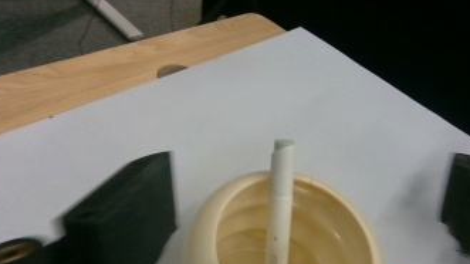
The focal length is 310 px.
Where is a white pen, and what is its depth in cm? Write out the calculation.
Pixel: (279, 226)
Endpoints: (266, 231), (291, 233)
Span in pixels = √((291 - 266)² + (233 - 231)²) = 25 px
True span ≈ 1.2 cm
Depth = focal length × true span / span in pixels = 310 × 1.2 / 25 = 14.9 cm
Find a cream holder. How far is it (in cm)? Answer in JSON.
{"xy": [331, 259], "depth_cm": 18.4}
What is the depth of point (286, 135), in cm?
34.1
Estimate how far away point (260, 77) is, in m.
0.40
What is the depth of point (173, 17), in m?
1.71
